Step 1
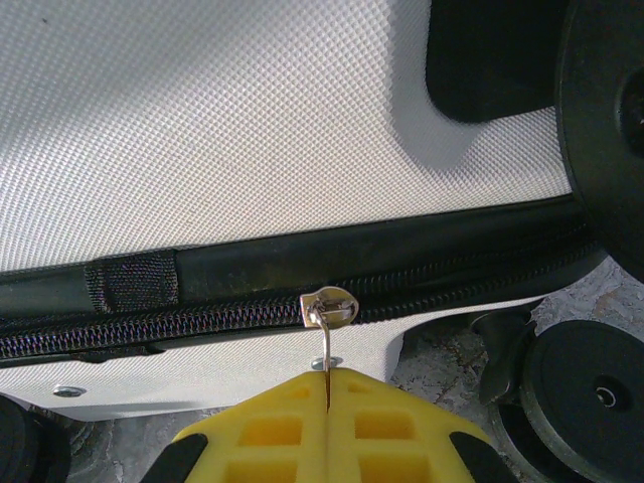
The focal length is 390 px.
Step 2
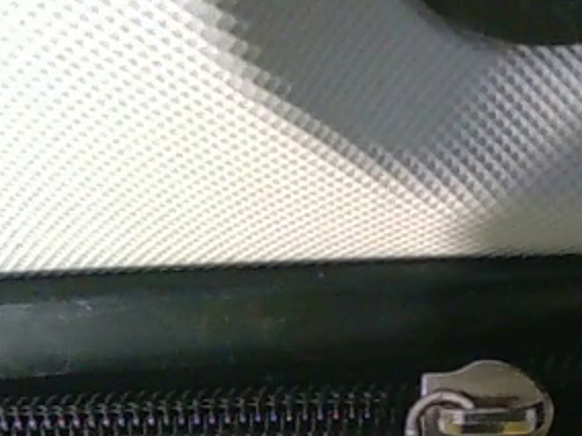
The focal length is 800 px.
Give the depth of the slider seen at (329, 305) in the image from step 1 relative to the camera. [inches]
It's 3.8 inches away.
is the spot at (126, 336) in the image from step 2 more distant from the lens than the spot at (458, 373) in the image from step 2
Yep
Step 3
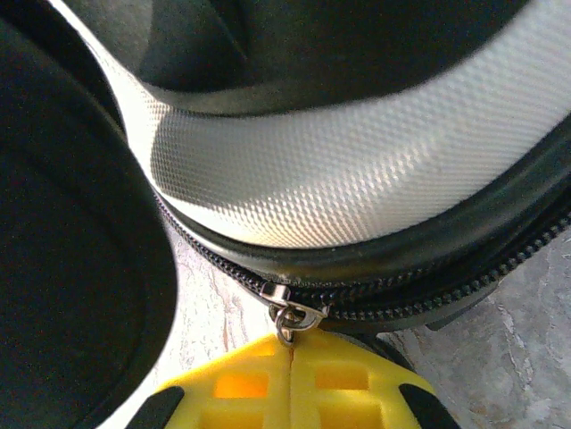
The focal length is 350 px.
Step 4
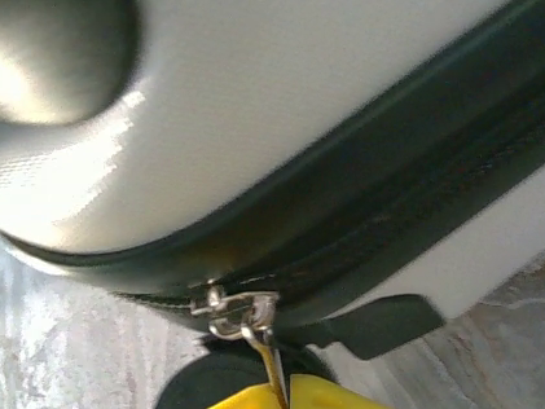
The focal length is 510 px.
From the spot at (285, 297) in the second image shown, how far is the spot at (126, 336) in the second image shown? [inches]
That's roughly 0.9 inches.
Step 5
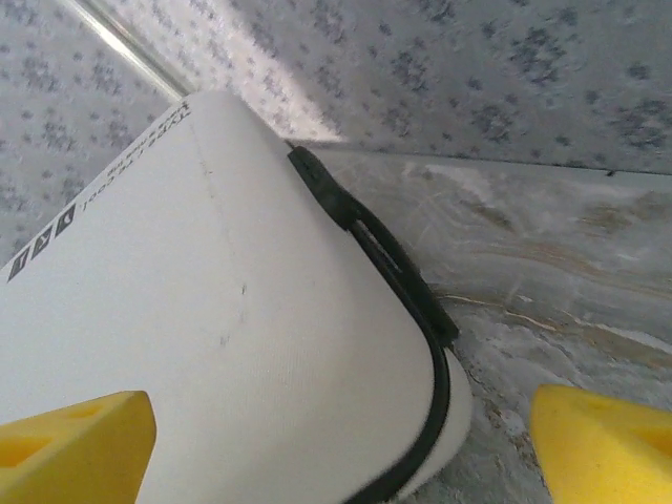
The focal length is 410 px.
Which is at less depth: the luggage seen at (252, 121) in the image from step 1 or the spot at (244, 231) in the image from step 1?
Pretty sure it's the luggage seen at (252, 121) in the image from step 1.
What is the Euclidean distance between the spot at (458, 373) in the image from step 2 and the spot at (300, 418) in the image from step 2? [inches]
Somewhere around 0.9 inches.
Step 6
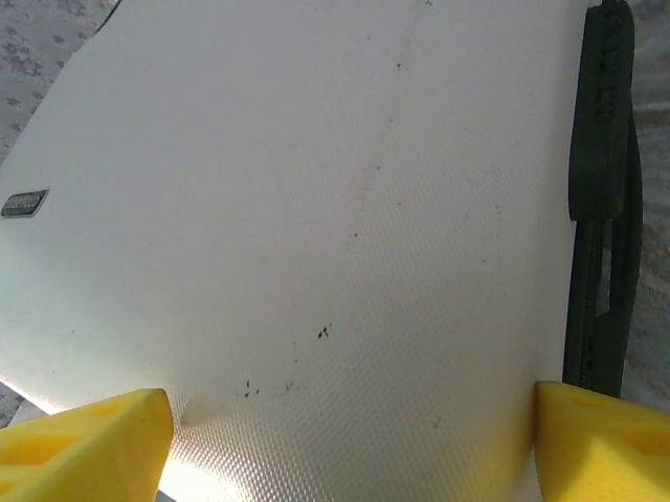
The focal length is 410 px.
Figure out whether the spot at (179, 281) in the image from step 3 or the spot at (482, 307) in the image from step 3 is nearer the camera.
Going with the spot at (482, 307) in the image from step 3.
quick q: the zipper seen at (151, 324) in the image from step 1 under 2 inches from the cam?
Nope
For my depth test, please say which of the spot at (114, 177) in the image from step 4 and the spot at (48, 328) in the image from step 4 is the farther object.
The spot at (48, 328) in the image from step 4 is further.
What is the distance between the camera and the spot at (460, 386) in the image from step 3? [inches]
Roughly 5.6 inches from the viewpoint.
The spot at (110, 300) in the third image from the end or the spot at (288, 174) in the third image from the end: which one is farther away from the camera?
the spot at (110, 300) in the third image from the end
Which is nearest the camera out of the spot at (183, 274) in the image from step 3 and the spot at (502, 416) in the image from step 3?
I'd say the spot at (502, 416) in the image from step 3.
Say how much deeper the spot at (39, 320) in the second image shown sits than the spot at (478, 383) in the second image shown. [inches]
Estimated 0.9 inches.
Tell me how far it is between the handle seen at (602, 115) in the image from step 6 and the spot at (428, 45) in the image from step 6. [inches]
Around 2.1 inches.
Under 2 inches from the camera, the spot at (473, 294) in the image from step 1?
Nope
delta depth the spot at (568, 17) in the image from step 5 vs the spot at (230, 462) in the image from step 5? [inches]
Roughly 3.7 inches farther from the camera.
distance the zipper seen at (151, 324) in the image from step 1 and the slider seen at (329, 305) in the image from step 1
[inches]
Approximately 1.9 inches.
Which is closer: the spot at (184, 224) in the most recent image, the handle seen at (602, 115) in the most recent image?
It looks like the handle seen at (602, 115) in the most recent image is nearer.
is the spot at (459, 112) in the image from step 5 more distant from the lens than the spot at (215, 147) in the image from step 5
Yep
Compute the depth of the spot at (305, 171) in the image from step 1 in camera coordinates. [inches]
3.4 inches.
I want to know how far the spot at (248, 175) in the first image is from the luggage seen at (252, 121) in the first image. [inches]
I'd say 0.5 inches.
